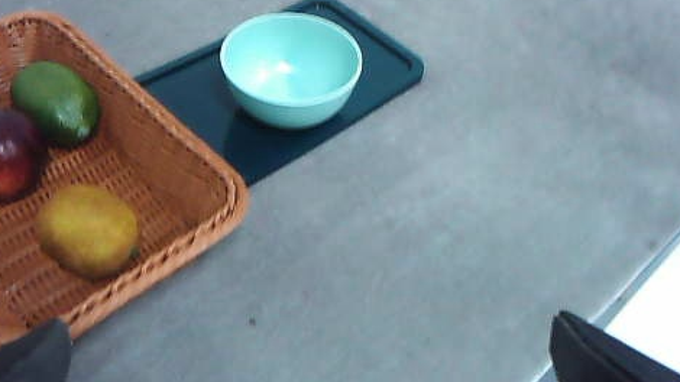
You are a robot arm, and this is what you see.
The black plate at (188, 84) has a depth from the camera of 609 mm.
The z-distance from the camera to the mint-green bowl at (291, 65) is 614 mm.
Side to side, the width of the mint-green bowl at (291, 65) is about 118 mm.
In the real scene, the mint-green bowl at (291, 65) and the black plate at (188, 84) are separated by 97 mm, point to point.
